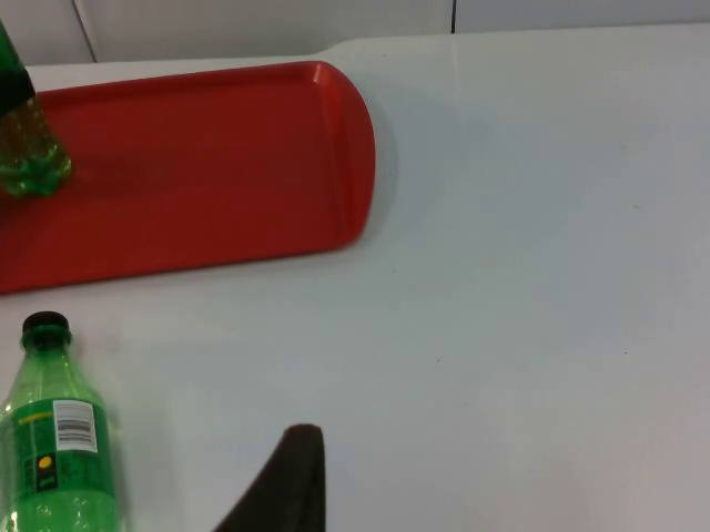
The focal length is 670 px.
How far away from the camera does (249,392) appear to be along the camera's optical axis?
1.481 feet

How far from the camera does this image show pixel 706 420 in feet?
1.377

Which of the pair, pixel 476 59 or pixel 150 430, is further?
pixel 476 59

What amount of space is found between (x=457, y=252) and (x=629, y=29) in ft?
1.219

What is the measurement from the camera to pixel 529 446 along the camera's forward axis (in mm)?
415

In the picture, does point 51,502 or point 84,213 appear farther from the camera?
point 84,213

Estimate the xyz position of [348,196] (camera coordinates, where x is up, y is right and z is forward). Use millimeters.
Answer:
(73, -4, 556)

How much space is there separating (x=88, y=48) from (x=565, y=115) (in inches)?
20.02

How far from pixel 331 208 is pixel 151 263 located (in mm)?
149

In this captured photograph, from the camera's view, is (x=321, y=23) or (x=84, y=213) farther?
(x=321, y=23)

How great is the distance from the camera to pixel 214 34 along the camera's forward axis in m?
0.732

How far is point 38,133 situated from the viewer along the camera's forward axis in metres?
0.557

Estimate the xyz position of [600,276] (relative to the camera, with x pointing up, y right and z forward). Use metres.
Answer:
(0.006, 0.181, 0.498)

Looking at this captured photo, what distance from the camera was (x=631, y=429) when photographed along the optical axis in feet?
1.374

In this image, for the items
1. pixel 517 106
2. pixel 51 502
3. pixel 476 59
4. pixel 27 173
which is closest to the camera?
pixel 51 502

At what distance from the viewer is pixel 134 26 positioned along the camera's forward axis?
0.725 m

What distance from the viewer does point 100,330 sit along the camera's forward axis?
49.3cm

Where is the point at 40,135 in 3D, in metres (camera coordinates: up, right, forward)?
(0.123, -0.257, 0.560)

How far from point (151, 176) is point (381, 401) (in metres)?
0.304

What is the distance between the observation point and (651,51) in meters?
0.683

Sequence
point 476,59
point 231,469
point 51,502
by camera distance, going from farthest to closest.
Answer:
point 476,59, point 231,469, point 51,502

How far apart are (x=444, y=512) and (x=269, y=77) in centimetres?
46.2

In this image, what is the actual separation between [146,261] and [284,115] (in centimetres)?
20.5
